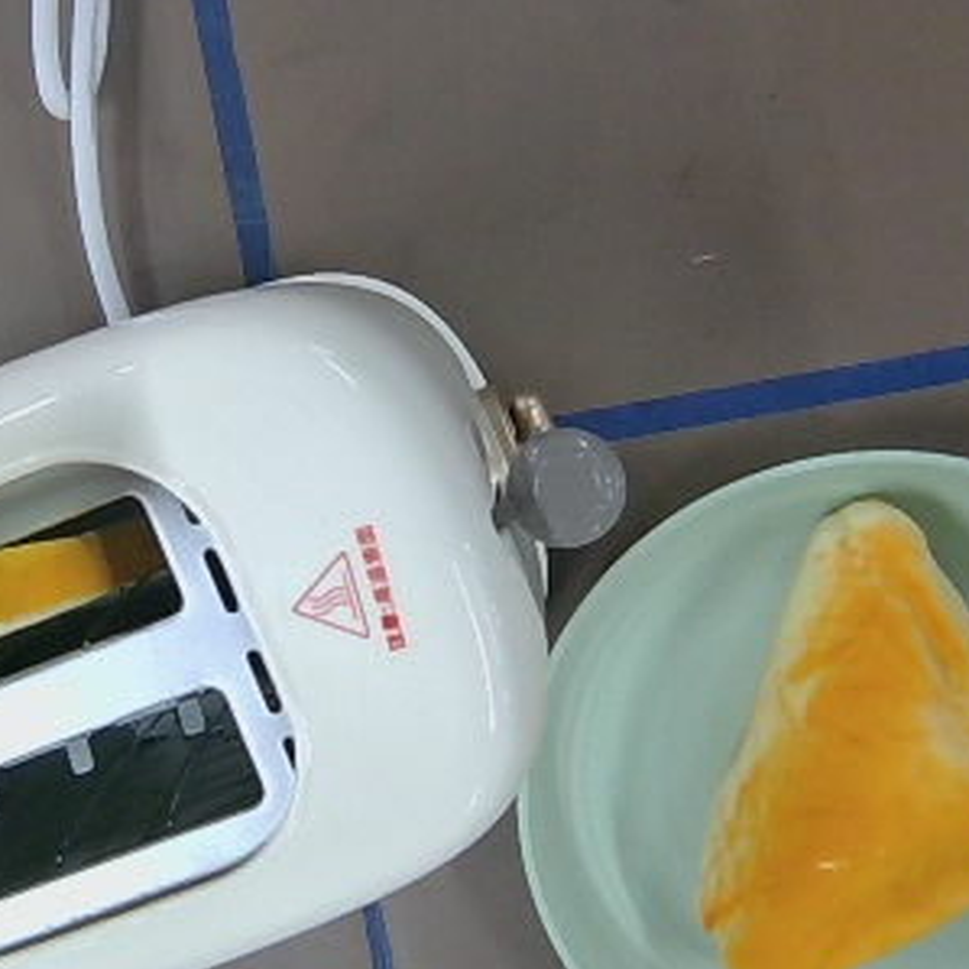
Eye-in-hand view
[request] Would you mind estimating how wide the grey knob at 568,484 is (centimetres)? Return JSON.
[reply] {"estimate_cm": 2.4}
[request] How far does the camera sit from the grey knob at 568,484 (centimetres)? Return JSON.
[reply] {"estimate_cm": 30.6}
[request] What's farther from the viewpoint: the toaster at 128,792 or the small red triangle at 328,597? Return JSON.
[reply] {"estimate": "toaster"}
